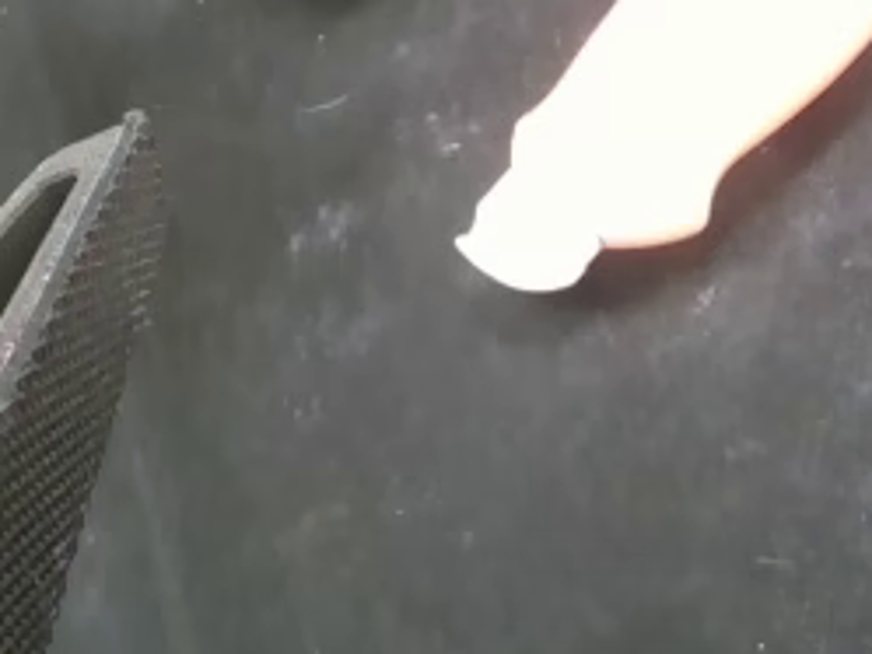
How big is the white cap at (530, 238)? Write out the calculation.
True size ≈ 2.5 cm
Opposite edges: (495, 274), (571, 198)
Apparent size = √((571 - 495)² + (274 - 198)²) = 107 px
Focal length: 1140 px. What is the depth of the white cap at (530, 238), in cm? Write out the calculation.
Depth = focal length × true size / apparent size = 1140 × 2.5 / 107 = 26.6 cm
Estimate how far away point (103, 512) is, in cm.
28.5
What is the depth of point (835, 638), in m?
0.213
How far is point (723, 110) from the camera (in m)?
0.260
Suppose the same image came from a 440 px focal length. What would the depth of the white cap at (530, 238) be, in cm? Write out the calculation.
Depth = focal length × true size / apparent size = 440 × 2.5 / 107 = 10.3 cm
